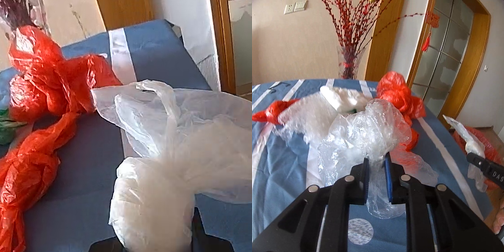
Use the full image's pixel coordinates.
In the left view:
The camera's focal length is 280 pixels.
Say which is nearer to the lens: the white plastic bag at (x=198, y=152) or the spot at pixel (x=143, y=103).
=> the white plastic bag at (x=198, y=152)
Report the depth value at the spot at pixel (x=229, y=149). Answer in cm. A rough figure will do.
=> roughly 12 centimeters
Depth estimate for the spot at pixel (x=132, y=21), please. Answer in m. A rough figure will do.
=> roughly 0.86 meters
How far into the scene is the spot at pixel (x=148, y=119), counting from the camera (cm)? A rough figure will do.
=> roughly 14 centimeters
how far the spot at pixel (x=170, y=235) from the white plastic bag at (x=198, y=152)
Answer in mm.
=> roughly 42 millimeters
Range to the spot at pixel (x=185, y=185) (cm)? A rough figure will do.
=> roughly 11 centimeters
